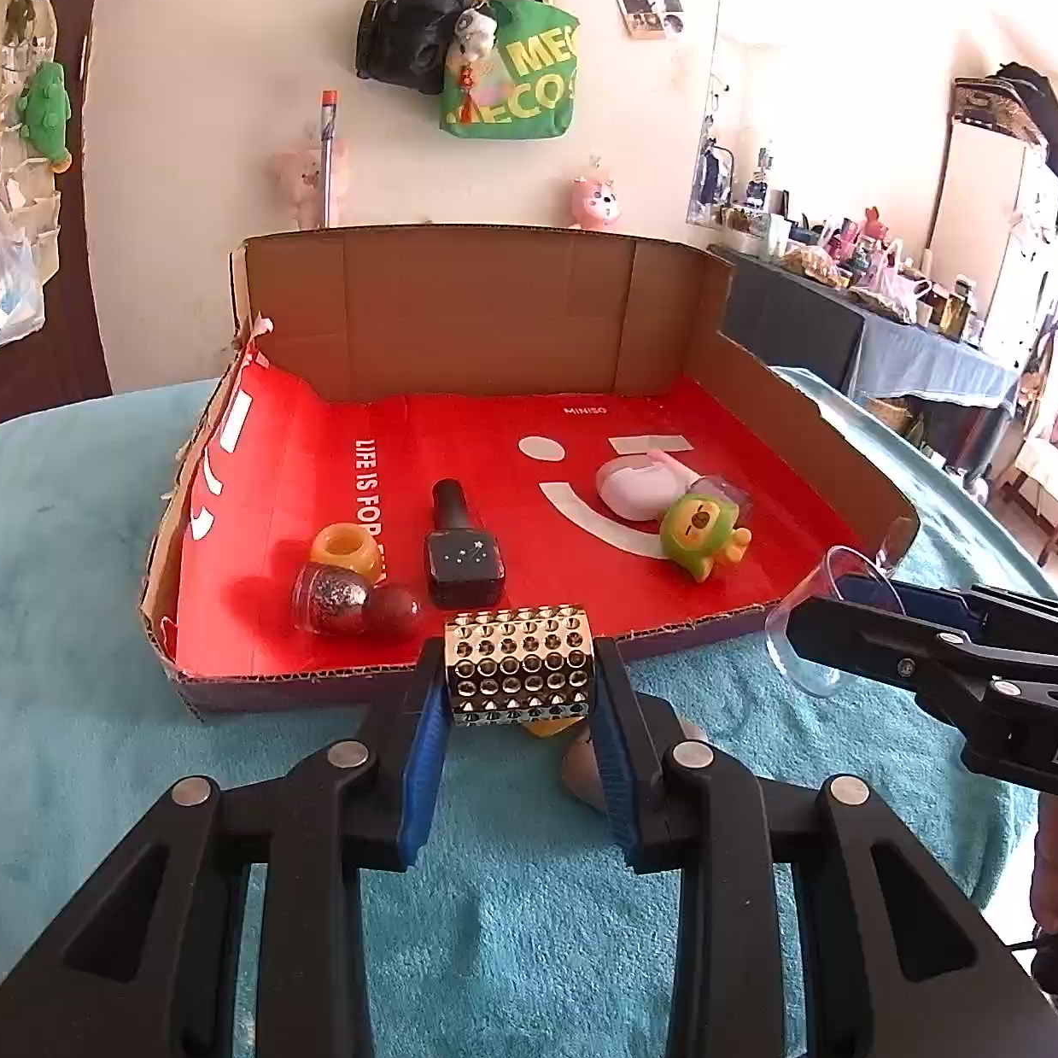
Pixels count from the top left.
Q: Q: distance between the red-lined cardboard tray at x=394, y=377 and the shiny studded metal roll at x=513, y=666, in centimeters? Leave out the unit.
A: 32.3
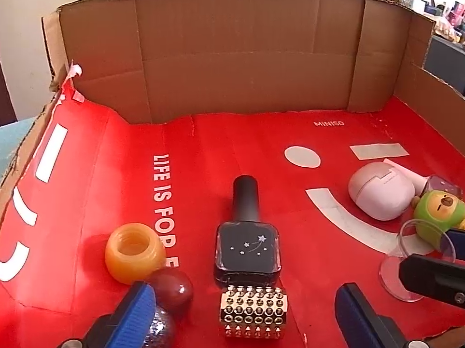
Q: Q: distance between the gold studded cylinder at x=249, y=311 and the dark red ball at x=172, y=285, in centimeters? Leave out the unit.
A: 3.9
